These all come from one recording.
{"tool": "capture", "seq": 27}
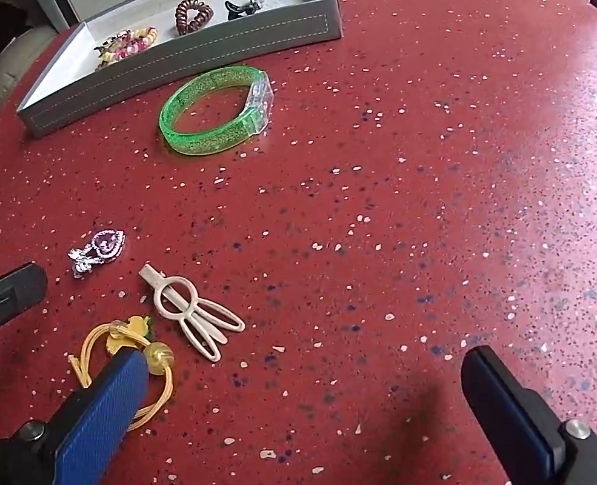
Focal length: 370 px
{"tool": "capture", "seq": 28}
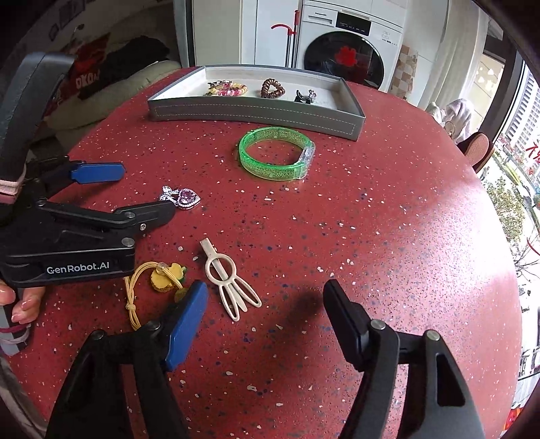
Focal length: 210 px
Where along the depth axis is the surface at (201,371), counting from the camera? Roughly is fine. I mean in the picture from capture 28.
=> It's roughly 10 cm from the lens.
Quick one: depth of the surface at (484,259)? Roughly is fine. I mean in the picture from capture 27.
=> Maybe 14 cm.
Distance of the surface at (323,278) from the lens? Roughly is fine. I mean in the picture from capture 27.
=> Somewhere near 15 cm.
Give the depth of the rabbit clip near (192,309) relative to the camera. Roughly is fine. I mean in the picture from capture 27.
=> Its depth is about 15 cm.
